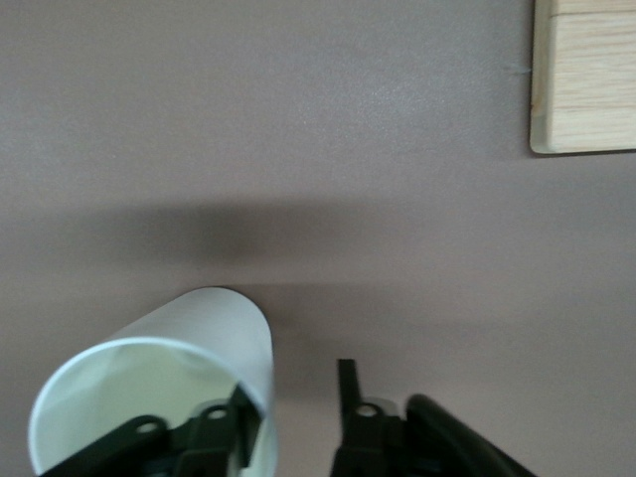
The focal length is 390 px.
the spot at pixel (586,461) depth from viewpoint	21.2 cm.
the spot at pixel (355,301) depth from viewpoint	19.2 cm.
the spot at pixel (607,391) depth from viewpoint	20.4 cm.
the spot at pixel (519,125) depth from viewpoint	17.7 cm.
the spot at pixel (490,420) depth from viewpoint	20.6 cm.
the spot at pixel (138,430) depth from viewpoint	10.7 cm.
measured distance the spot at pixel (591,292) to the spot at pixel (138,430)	20.9 cm.
